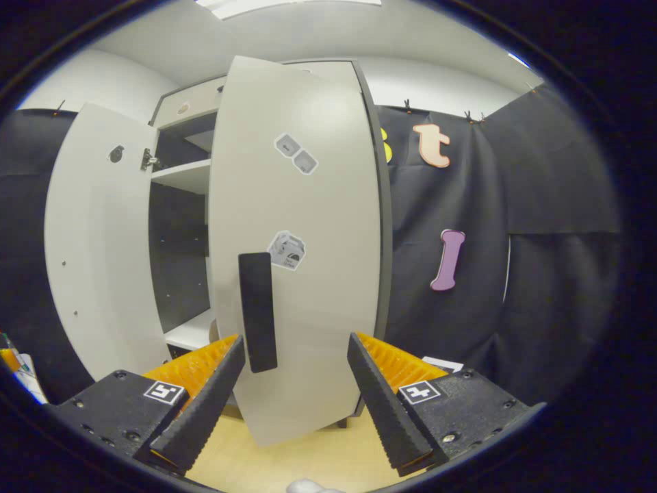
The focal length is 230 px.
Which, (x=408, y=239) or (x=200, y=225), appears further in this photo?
(x=408, y=239)

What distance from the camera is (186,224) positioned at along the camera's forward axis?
0.53m

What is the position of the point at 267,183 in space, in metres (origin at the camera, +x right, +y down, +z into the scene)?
(-0.077, -0.094, 0.267)

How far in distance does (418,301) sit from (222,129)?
972 millimetres

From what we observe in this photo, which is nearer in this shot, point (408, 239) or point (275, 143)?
point (275, 143)

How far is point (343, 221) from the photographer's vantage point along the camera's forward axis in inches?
12.75

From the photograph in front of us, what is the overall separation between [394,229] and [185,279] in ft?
2.70

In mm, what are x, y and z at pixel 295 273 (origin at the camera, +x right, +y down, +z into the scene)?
(-45, 42, 295)

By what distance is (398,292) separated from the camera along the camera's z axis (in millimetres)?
911

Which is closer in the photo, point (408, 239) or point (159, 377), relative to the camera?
point (159, 377)

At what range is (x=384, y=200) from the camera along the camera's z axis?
0.35 m

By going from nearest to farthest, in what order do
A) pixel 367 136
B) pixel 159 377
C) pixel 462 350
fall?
pixel 159 377, pixel 367 136, pixel 462 350

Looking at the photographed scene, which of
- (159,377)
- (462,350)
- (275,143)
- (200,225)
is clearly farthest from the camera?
(462,350)

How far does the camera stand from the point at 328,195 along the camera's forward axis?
1.020ft

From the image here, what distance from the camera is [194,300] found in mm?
554

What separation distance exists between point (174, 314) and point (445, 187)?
45.76 inches

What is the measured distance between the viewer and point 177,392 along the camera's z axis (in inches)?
2.09

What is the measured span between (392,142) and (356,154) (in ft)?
2.51

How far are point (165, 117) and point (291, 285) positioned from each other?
534 mm

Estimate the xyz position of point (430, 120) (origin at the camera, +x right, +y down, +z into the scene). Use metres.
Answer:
(0.579, -0.746, 0.882)

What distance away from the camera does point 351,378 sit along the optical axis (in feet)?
1.18

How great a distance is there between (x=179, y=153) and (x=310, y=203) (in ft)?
1.49

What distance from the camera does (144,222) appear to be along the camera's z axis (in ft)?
1.14
